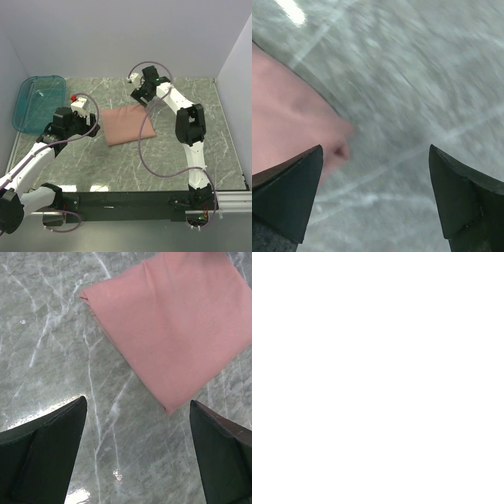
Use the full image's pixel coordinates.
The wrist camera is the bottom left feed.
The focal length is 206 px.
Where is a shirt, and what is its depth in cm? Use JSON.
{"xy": [178, 330], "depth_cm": 32.3}
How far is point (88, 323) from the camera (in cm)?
30.8
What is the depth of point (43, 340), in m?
0.291
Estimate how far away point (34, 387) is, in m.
0.278
